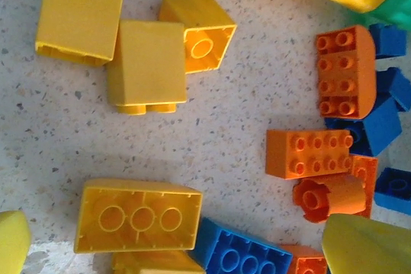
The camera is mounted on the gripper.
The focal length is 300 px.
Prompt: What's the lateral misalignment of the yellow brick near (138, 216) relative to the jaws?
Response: 0.019 meters to the left.

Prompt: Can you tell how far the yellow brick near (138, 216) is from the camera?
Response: 0.151 meters.

